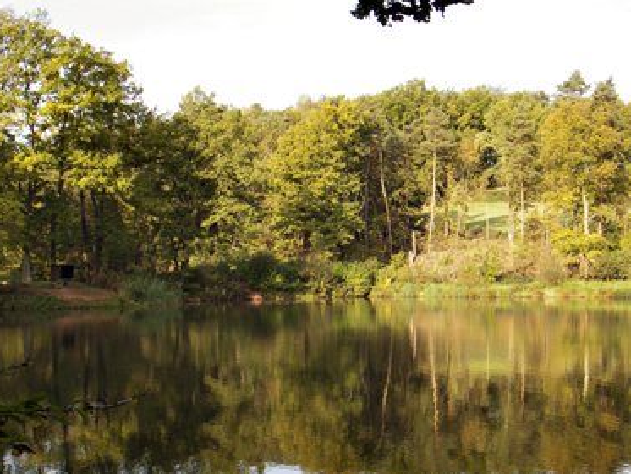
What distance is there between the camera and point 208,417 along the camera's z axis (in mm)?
10865

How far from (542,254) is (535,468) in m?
44.6

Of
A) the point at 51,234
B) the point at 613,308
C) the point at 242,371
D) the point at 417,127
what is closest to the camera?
the point at 242,371

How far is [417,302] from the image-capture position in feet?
149

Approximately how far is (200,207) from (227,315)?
60.4 feet

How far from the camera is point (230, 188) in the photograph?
54364mm

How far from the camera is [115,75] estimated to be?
4109cm

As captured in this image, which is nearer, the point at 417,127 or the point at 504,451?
the point at 504,451

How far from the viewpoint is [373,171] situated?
6091cm

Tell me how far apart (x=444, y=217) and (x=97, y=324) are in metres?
38.1

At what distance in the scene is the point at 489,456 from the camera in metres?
8.25

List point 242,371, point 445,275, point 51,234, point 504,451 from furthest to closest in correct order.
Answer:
point 445,275, point 51,234, point 242,371, point 504,451

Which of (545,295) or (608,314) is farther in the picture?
(545,295)

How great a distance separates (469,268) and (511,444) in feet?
139

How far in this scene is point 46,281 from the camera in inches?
1539

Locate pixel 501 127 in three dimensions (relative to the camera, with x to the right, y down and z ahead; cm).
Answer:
(1714, -1000, 6696)

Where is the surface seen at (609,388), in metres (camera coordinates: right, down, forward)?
(5.20, 2.67, 12.42)

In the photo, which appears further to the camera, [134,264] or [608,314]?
[134,264]

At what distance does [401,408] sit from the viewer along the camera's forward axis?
11.2 meters

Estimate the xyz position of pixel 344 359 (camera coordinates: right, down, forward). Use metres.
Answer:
(0.69, 2.90, 17.20)

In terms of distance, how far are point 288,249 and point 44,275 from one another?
1612 centimetres

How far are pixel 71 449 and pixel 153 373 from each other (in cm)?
607

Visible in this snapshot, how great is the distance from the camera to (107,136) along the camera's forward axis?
40393 millimetres
